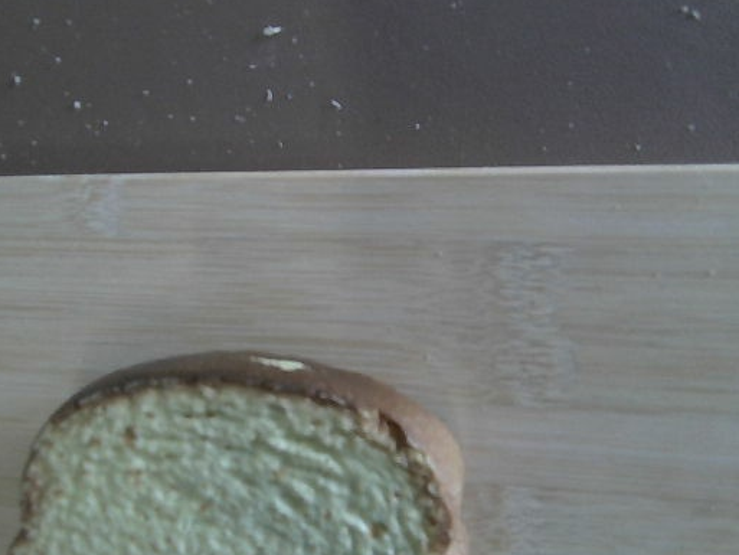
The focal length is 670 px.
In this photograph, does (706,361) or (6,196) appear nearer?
(706,361)

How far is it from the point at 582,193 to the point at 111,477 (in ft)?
0.415

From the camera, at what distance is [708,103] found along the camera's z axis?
16.0 cm

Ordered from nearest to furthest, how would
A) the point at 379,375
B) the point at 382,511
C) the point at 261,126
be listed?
the point at 382,511, the point at 379,375, the point at 261,126

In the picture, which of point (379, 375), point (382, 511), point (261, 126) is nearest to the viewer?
point (382, 511)

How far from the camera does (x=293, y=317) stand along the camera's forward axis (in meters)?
0.166

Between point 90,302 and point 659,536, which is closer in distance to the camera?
point 659,536

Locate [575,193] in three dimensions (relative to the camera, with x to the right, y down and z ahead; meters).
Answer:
(0.047, -0.019, 0.151)

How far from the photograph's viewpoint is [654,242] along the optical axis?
14.9cm

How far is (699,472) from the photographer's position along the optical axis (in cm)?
14.9

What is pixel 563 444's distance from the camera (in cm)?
15.4

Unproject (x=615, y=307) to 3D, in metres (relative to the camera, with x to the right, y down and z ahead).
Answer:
(0.056, 0.007, 0.151)

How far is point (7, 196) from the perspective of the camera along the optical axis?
0.179 metres

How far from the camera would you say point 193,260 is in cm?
17.0

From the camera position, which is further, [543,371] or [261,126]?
[261,126]

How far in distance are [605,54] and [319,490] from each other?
0.405ft

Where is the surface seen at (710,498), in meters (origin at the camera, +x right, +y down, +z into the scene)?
(0.076, 0.049, 0.148)

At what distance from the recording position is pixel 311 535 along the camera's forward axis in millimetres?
143

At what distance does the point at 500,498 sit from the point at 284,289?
7.2 centimetres

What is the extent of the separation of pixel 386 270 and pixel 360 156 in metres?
0.035

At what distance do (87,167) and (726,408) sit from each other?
17.8 centimetres

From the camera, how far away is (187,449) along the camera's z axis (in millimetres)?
149

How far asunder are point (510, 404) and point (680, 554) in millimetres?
50
